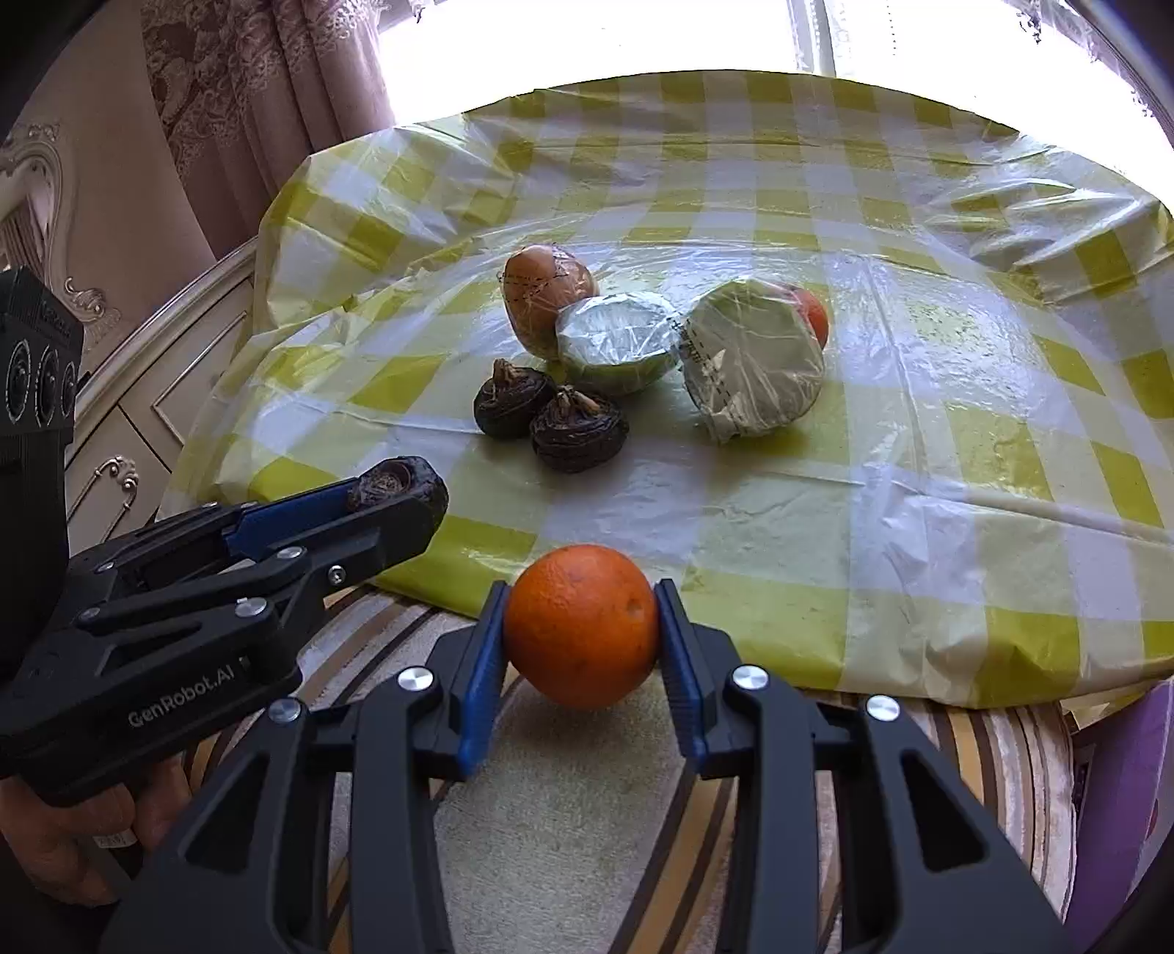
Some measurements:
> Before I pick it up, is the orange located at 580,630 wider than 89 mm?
No.
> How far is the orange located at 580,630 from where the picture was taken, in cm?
9.4
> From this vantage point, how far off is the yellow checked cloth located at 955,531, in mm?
128
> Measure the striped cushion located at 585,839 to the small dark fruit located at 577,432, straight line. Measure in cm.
14.0
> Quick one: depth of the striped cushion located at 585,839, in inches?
3.6
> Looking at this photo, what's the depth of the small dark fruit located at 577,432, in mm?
174
